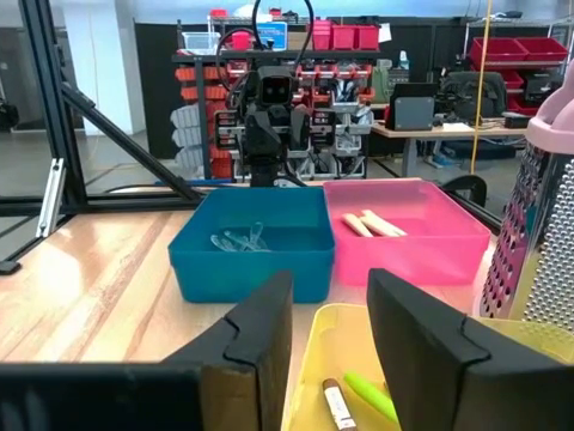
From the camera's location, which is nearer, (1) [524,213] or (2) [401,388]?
(2) [401,388]

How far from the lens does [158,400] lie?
0.118ft

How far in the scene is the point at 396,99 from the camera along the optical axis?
217.1 cm

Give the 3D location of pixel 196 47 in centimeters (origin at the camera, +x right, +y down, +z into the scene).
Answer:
(-57.8, -107.6, 250.2)

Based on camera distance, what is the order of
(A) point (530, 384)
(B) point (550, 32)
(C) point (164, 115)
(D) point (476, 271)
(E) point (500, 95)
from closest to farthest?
(A) point (530, 384) < (D) point (476, 271) < (E) point (500, 95) < (C) point (164, 115) < (B) point (550, 32)

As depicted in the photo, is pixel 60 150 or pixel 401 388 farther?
pixel 60 150

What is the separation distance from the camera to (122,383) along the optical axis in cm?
3.5

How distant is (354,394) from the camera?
309 millimetres

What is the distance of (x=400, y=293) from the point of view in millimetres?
86

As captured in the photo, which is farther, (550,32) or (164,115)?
(550,32)

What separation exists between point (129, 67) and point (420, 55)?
2.939 m

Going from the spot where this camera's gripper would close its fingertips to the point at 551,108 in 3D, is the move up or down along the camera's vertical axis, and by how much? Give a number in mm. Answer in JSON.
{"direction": "up", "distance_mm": 110}

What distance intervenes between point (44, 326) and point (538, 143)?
0.484 metres

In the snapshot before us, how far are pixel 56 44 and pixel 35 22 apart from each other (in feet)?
0.134

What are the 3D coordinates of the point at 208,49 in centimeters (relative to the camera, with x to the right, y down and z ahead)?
(-48.9, -103.4, 243.9)

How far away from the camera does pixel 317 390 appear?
31.5 cm

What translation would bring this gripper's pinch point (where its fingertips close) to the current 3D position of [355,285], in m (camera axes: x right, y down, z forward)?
(0.071, 0.065, 0.359)

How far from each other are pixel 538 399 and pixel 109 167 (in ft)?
12.483

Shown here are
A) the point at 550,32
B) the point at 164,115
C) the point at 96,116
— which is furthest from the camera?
the point at 550,32

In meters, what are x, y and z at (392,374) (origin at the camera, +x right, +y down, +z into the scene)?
(0.024, 0.035, 0.086)

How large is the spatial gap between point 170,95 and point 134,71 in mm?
711

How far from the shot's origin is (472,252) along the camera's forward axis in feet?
1.469

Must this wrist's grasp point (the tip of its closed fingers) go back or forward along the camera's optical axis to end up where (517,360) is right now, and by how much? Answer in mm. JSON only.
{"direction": "back", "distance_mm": 51}

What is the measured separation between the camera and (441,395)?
64mm

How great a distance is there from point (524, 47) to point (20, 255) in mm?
4497

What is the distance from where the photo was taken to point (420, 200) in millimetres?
676

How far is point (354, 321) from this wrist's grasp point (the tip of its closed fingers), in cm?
21.2
